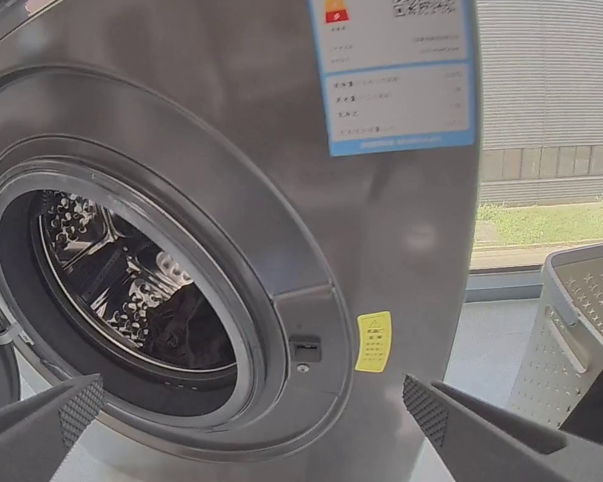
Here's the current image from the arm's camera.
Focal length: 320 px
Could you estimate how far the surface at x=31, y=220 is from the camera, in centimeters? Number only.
27.4
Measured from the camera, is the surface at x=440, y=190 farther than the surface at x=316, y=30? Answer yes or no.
Yes
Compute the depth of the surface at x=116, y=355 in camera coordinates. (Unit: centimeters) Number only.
38.5
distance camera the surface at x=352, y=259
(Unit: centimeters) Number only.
17.3
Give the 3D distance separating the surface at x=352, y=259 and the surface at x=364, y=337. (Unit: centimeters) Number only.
5.8
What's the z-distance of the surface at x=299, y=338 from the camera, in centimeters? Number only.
21.9
